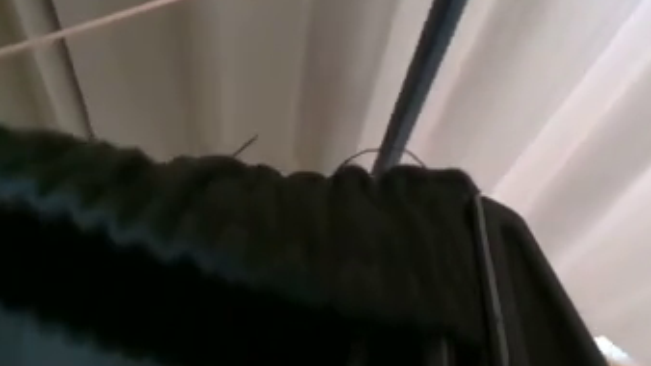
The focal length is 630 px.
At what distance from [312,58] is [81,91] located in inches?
14.26

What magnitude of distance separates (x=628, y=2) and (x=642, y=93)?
141 millimetres

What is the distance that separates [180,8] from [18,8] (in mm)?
196

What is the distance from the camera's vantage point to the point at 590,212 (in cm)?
96.1

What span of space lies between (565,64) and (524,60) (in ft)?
0.157

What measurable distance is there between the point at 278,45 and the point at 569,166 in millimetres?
444

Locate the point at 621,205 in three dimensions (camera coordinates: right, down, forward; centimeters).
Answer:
(46.3, 3.3, 92.7)

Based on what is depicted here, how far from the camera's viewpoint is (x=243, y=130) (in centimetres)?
100.4

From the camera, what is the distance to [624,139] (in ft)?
2.630

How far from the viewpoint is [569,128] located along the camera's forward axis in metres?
0.824

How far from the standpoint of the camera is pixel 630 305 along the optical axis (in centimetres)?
118.8

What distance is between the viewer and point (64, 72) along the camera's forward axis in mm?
925

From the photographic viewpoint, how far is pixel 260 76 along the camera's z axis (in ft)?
2.930

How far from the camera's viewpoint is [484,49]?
0.750 metres

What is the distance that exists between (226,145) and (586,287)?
2.405ft

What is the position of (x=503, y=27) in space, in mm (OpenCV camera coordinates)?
(206, -178, 717)

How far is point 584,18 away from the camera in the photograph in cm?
66.8

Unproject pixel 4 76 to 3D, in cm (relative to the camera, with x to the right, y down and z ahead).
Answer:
(-46.4, -15.3, 100.0)
